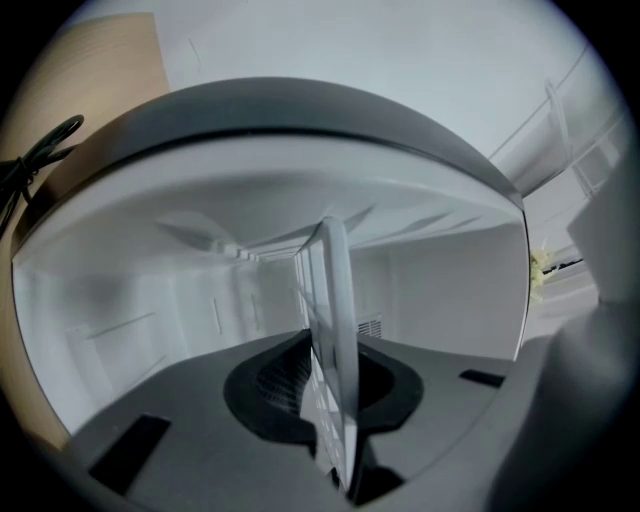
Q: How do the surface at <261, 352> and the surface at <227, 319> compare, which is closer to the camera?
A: Of the surface at <227, 319> and the surface at <261, 352>, the one nearer the lens is the surface at <261, 352>.
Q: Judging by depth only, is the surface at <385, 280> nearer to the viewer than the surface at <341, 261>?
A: no
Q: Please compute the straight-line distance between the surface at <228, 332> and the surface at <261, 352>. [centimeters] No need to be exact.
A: The 3D distance between the surface at <228, 332> and the surface at <261, 352> comes to 21 centimeters.
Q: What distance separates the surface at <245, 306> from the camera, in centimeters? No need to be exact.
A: The camera depth at the surface at <245, 306> is 23 centimeters.
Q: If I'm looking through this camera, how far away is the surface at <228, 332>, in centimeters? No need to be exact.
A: From the viewpoint of this photo, the surface at <228, 332> is 22 centimeters away.
